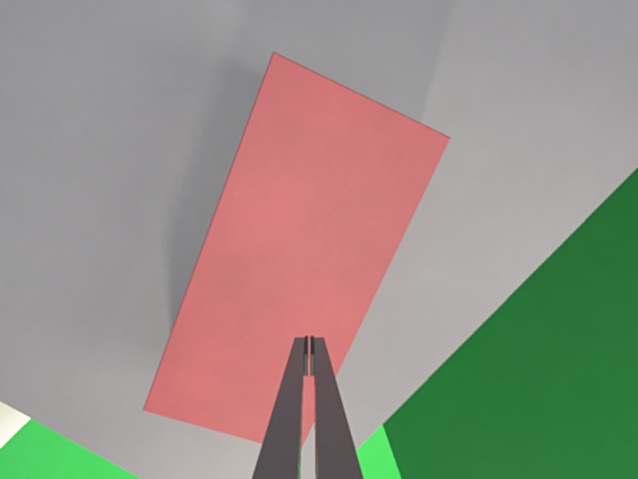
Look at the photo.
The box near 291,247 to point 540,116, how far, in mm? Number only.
227
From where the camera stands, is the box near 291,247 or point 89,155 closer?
box near 291,247
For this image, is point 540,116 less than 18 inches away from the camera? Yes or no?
Yes.
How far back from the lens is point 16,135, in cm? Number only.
24.0
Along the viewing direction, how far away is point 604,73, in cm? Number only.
26.4
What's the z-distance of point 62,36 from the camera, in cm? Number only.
22.8
